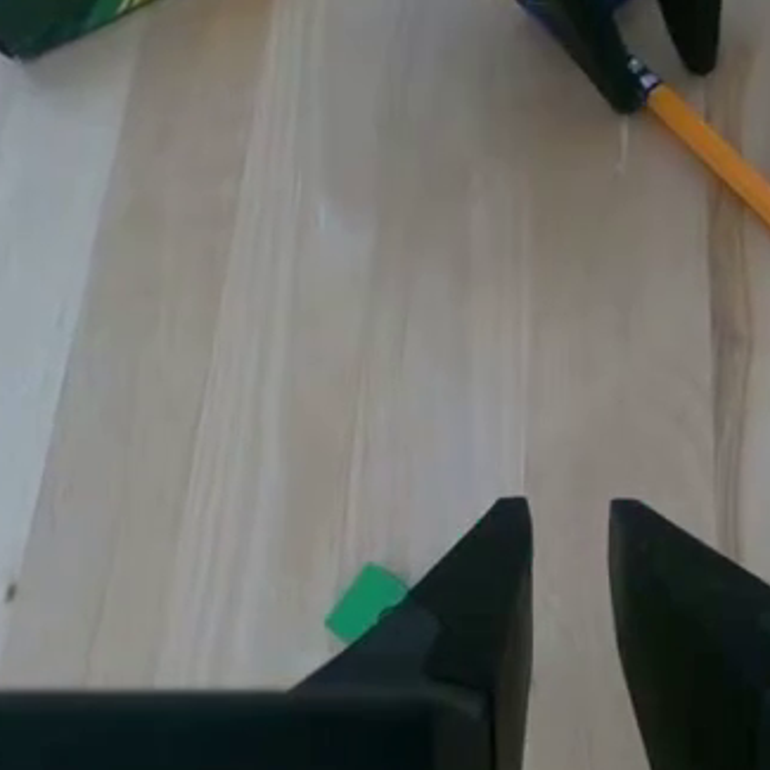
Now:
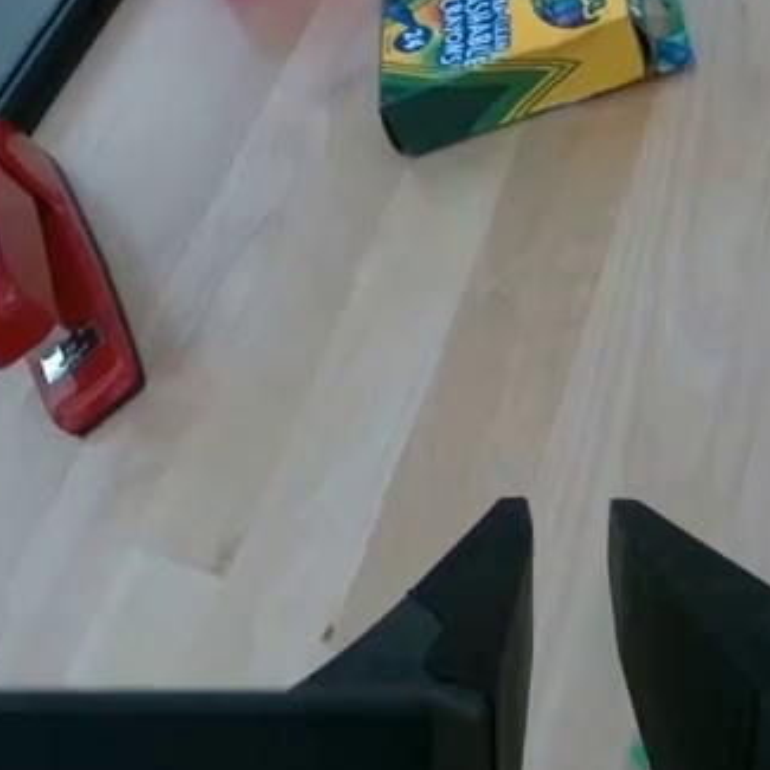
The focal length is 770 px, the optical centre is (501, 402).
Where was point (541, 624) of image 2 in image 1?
[224, 532]
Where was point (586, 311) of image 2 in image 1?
[233, 207]
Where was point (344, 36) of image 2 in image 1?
out of view
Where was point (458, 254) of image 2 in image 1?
[92, 166]
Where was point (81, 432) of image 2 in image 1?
out of view
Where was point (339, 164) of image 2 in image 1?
out of view
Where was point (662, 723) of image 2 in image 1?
on the gripper
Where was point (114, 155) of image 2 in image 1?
out of view
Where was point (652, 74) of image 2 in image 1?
out of view
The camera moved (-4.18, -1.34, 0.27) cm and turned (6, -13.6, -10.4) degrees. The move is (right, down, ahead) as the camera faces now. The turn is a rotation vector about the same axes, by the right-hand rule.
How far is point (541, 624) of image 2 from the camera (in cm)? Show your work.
Match in image 1: (224, 532)
Lens distortion: small
Corrected for the turn = (224, 532) rotated by (-6, 13.6, 10.4) degrees = (388, 572)
Shift in x = 388 - 541 = -153 px
Pixels from centre = 388 - 501 = -113 px
Depth = (focal length × move right - pixels from centre × move ahead) / shift = (770 × (-4.18) - (-113) × 0.27) / (-153) = (-3218.6 - (-30.51)) / (-153) = -3188.09 / (-153) = 20.8 cm
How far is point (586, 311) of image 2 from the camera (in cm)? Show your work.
Match in image 1: (233, 207)
Lens distortion: small
Corrected for the turn = (233, 207) rotated by (-6, 13.6, 10.4) degrees = (458, 272)
Shift in x = 458 - 586 = -128 px
Pixels from centre = 458 - 501 = -43 px
Depth = (focal length × move right - pixels from centre × move ahead) / shift = (770 × (-4.18) - (-43) × 0.27) / (-128) = (-3218.6 - (-11.61)) / (-128) = -3206.99 / (-128) = 25.1 cm
